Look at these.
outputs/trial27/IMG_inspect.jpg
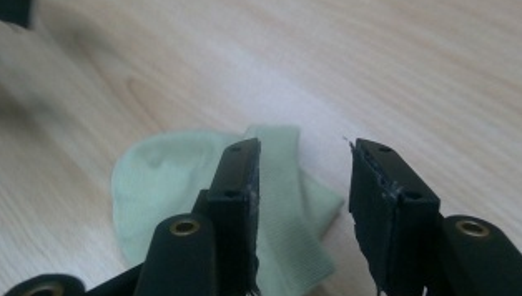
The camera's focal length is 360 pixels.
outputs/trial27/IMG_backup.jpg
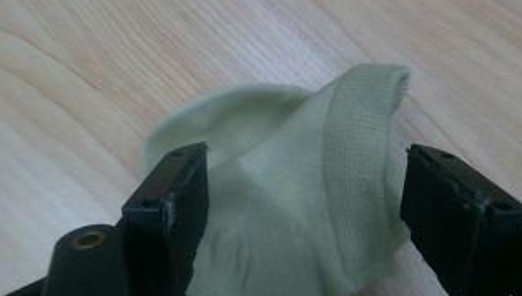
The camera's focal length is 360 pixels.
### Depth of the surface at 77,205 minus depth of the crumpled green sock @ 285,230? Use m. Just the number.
0.021

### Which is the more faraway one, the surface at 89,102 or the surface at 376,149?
surface at 89,102

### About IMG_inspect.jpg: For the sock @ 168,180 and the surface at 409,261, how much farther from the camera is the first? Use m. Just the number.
0.086

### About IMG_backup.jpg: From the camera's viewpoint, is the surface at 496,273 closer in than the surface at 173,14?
yes

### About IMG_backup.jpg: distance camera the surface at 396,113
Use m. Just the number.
0.134

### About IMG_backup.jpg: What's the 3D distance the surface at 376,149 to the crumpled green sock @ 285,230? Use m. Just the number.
0.036

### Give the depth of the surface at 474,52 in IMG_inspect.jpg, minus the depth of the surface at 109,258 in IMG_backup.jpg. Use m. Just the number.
0.129

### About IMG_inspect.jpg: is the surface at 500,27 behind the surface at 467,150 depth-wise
yes

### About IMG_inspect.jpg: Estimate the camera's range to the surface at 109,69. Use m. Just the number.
0.196

